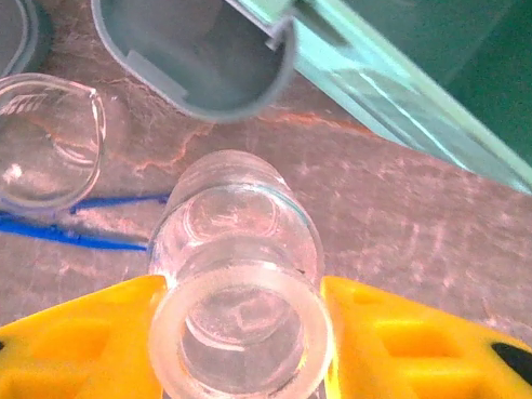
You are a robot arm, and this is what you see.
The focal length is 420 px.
the blue tweezers at pixel [56, 235] left/right of gripper = left
the blue tweezers at pixel [56, 235] depth (from camera) = 8 inches
